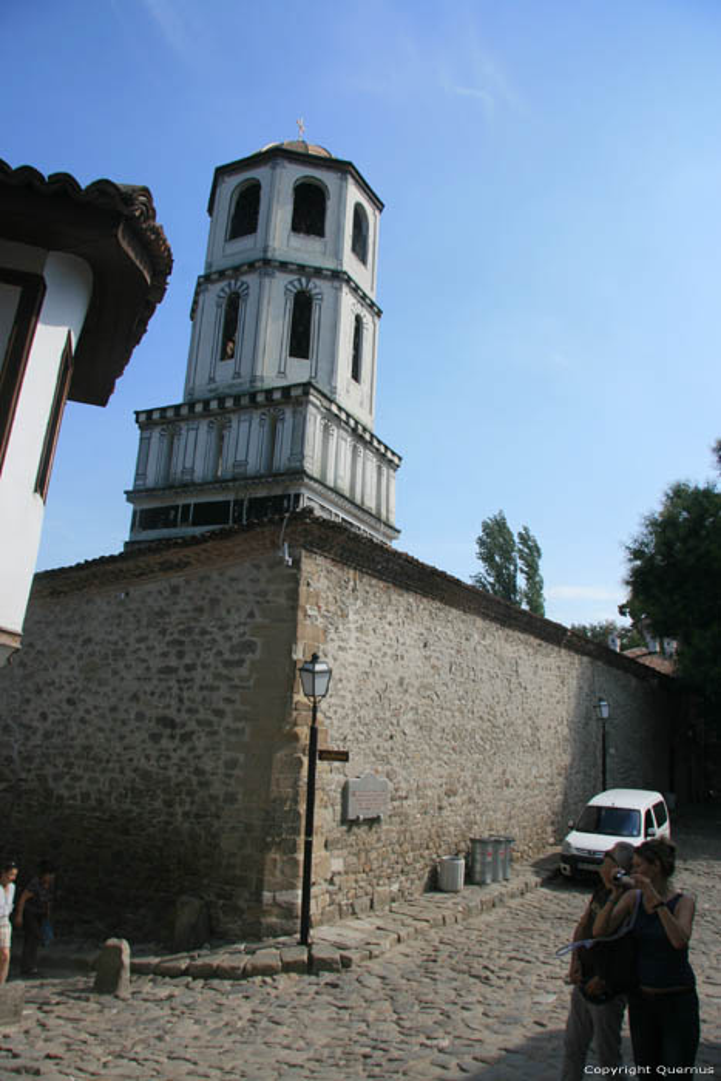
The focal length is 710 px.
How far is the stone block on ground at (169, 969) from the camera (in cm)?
731.4
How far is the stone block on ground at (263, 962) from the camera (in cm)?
712.1
